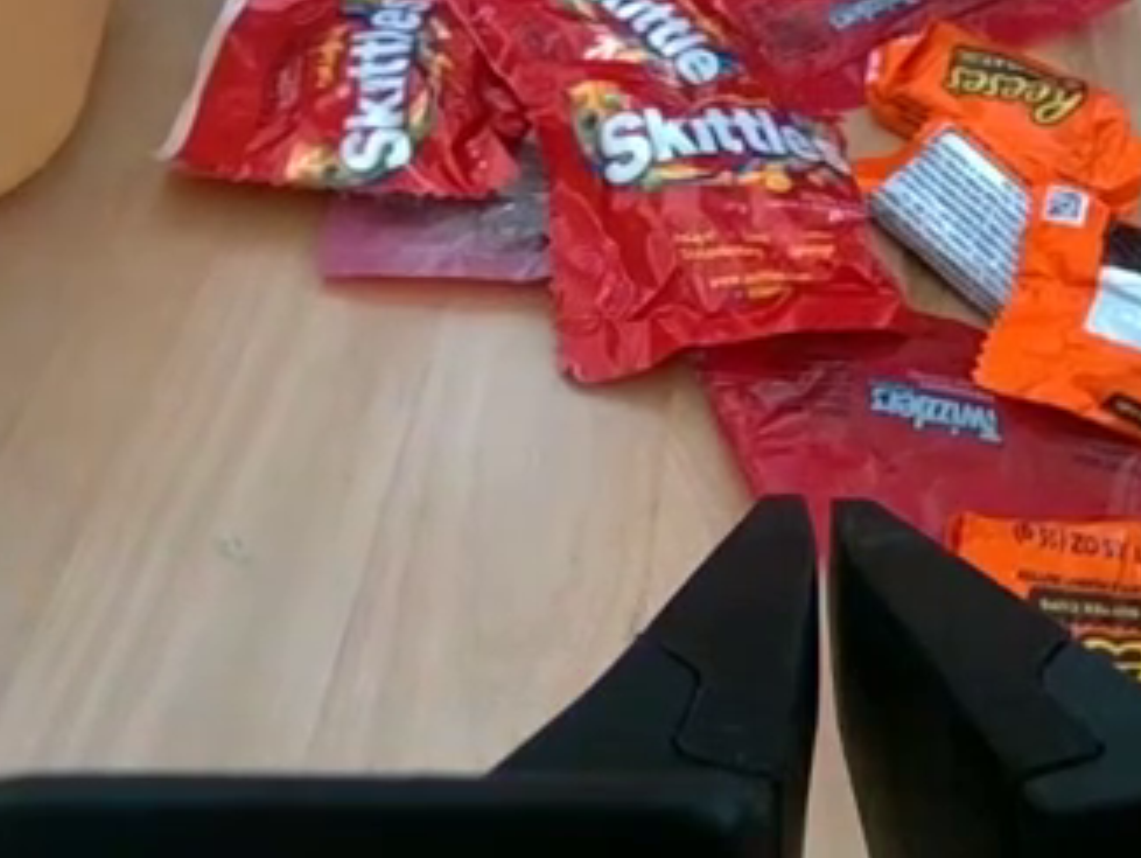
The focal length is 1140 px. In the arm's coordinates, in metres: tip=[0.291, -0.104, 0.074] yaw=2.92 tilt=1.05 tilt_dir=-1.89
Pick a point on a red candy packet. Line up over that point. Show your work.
Red candy packet: at (348, 99)
Going straight down, the gripper lands at: (701, 827)
Offset right in the picture ≈ -0.080 m
Offset up in the picture ≈ 0.139 m
Picture right, in the arm's axes = (cos(yaw), sin(yaw)) = (cos(2.92), sin(2.92)) = (-0.976, 0.220)
Picture up, in the arm's axes = (-sin(yaw), cos(yaw)) = (-0.220, -0.976)
Move = offset right × picture right + offset up × picture up = -0.080 × (-0.976, 0.220) + 0.139 × (-0.220, -0.976) = (0.047, -0.153) m
Goal = tip + move = (0.291, -0.104) + (0.047, -0.153) = (0.338, -0.257) m
Distance to move = √(0.047² + (-0.153)²) = 0.160 m
Already lined up (within 0.02 m)? 0.160 ≥ 0.02, so no
